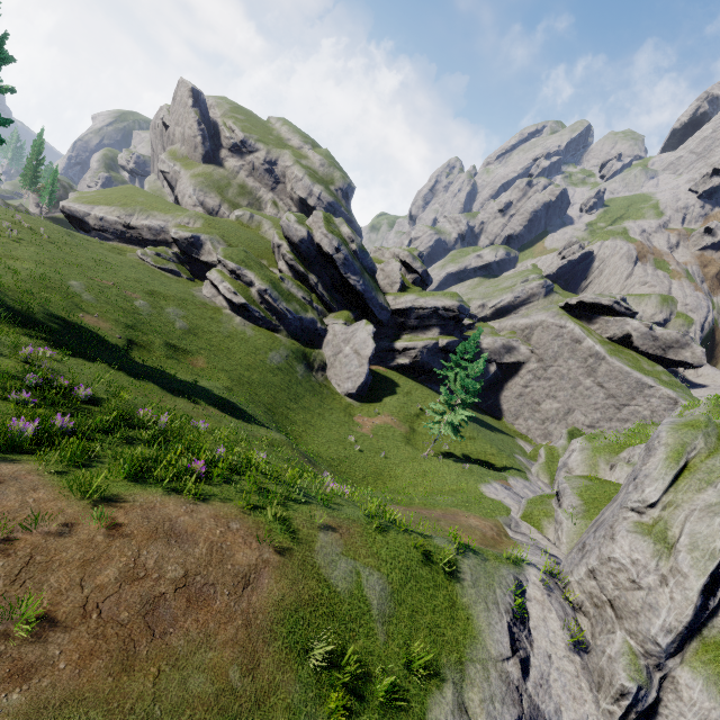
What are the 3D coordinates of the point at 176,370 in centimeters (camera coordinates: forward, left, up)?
(2630, 1344, -78)

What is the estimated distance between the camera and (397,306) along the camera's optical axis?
49.8 metres

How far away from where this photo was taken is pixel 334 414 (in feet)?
122

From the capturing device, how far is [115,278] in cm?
3250

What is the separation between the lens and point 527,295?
66.9 metres

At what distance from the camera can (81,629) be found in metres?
5.94

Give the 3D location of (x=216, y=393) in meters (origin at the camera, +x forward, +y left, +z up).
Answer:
(25.28, 10.07, -2.33)

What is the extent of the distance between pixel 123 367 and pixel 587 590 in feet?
80.0

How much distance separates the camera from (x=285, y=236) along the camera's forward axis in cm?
4562

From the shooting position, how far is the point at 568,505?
21.6 meters

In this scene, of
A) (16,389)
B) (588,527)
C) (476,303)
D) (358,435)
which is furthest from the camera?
(476,303)

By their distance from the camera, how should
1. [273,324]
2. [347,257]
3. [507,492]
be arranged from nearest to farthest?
[507,492] < [273,324] < [347,257]

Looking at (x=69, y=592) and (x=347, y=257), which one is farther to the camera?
(x=347, y=257)

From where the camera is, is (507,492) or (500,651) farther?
(507,492)

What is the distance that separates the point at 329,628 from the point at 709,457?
1532cm

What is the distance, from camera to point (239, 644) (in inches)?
279

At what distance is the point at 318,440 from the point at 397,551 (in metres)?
20.3

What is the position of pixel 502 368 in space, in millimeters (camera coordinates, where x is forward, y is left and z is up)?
(57875, -22879, -1356)

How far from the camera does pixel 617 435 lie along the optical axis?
1139 inches

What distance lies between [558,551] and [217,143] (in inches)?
3101

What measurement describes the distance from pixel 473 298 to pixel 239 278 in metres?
42.9

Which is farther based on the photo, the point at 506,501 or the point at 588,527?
the point at 506,501

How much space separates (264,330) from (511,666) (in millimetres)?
35836
